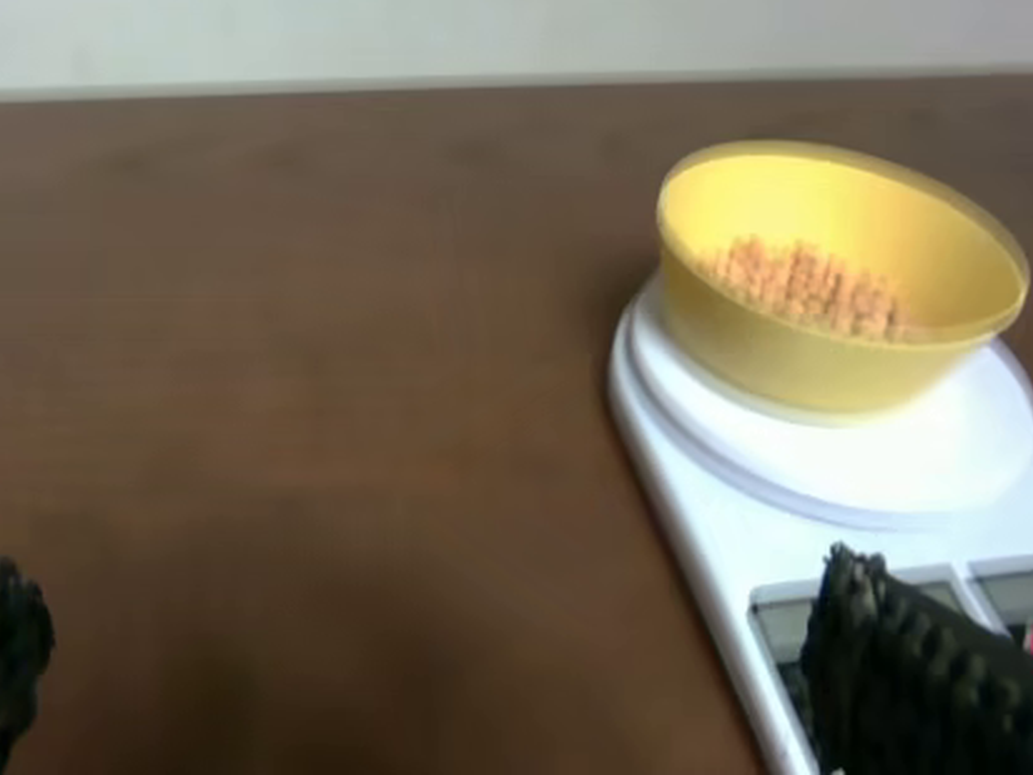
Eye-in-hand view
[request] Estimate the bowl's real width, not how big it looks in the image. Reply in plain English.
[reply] A gripper closing on the bowl needs an opening of about 4.5 in.
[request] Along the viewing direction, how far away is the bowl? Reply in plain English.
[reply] The distance from the camera to the bowl is 12.7 in.
